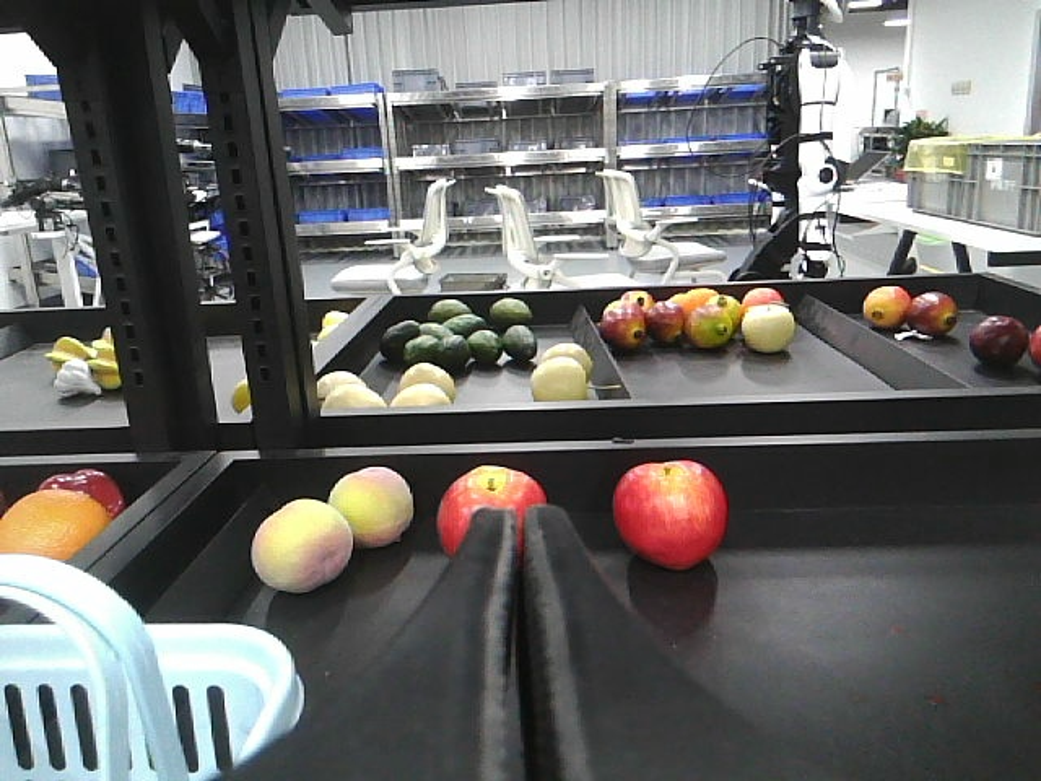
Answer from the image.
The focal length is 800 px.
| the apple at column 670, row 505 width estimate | 4 inches. |
